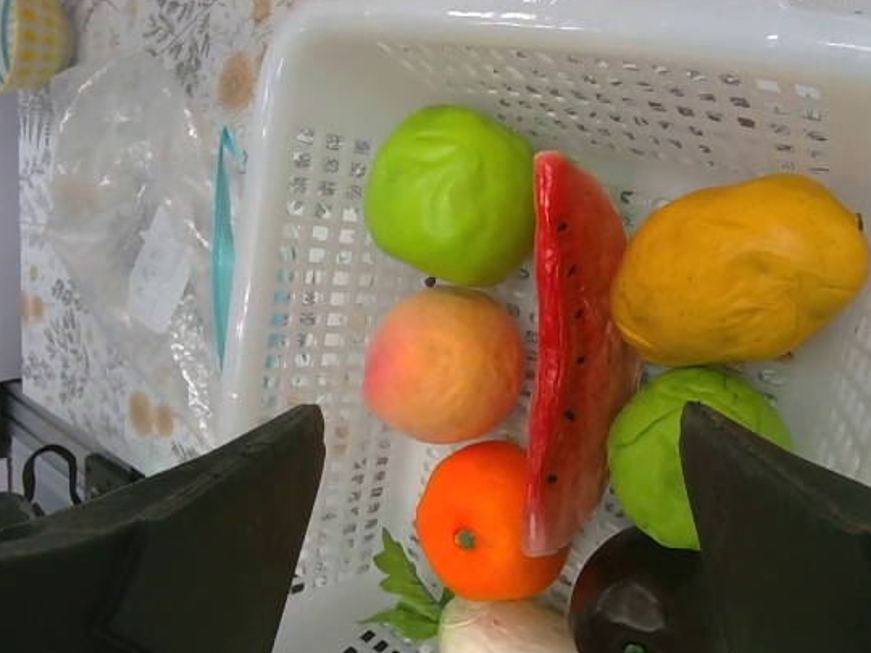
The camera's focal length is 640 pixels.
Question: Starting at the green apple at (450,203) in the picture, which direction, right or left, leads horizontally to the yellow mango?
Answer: right

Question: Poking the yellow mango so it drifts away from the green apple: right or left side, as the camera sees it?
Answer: left

